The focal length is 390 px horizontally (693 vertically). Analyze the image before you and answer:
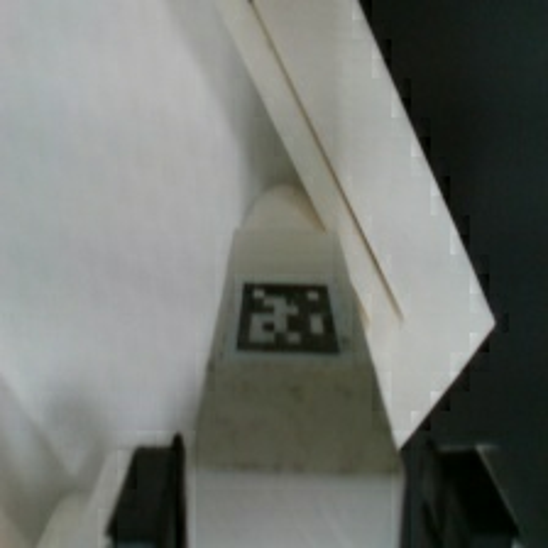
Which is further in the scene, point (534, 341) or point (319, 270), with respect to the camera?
point (534, 341)

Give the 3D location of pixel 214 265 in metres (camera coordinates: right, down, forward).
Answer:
(-0.024, -0.001, 0.145)

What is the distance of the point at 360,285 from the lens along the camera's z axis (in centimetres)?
11.8

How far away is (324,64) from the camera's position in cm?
10.5

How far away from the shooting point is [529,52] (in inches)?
5.07

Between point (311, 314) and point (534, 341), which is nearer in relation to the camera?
point (311, 314)

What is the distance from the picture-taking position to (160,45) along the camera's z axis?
0.424 ft

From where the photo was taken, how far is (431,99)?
0.434 feet

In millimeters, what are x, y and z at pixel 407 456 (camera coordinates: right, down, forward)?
(54, 44, 161)

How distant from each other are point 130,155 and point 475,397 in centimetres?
14.2

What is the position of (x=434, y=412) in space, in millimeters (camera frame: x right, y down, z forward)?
(63, 32, 156)

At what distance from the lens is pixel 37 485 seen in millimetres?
167

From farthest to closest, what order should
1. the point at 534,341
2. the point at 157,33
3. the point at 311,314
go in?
1. the point at 534,341
2. the point at 157,33
3. the point at 311,314

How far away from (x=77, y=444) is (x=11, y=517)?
0.137ft

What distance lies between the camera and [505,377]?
0.153 metres

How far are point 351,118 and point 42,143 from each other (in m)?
0.108

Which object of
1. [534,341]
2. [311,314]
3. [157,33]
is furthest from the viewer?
[534,341]

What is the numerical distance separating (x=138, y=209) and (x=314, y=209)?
0.213 ft

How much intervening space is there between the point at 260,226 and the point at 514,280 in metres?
0.096

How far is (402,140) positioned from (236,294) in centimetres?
5.4

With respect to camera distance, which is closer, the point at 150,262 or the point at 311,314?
the point at 311,314

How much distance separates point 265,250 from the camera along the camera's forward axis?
0.343ft

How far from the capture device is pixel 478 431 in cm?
15.8
